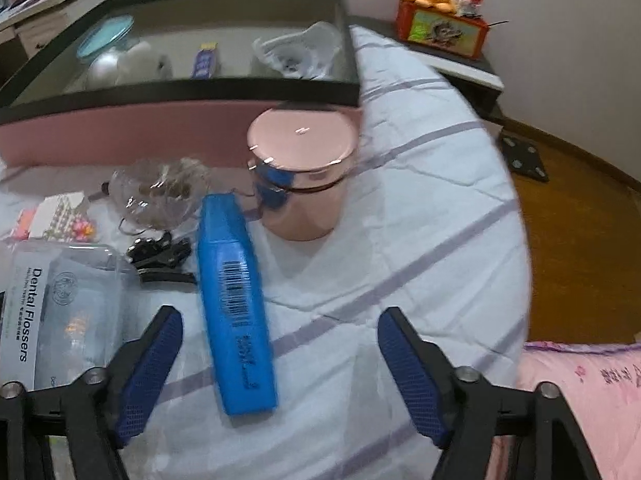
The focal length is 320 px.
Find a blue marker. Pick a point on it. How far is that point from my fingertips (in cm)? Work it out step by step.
Where the fingertips would meet: pixel (280, 317), depth ≈ 12.9 cm
Blue marker: pixel (228, 266), depth ≈ 13.1 cm
Ahead = object depth - fingertip depth = 13.1 - 12.9 = 0.2 cm
Right of the fingertips ≈ -2.2 cm
Down from the fingertips ≈ -2.1 cm
Total distance = √(ahead² + right² + down²) = √(0.2² + (-2.2)² + (-2.1)²) = 3.0 cm
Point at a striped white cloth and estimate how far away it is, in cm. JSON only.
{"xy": [429, 238], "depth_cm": 15.2}
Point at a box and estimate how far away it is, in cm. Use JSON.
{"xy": [432, 28], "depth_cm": 86.7}
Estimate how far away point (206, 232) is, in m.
0.139
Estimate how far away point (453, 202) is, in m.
0.164
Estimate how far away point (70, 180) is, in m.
0.185
